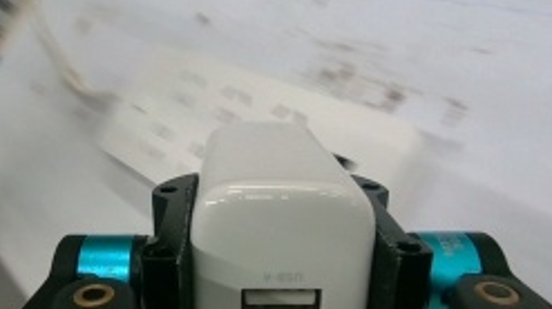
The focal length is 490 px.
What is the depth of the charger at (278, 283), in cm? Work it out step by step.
Physical size ≈ 2.9 cm
Opposite edges: (195, 283), (367, 283)
Size in pixels = 367 - 195 = 172 px
Depth = focal length · physical size / size in pixels = 490 · 2.9 / 172 = 8.3 cm
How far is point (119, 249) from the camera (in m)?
0.085
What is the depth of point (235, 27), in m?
0.354
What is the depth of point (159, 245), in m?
0.078
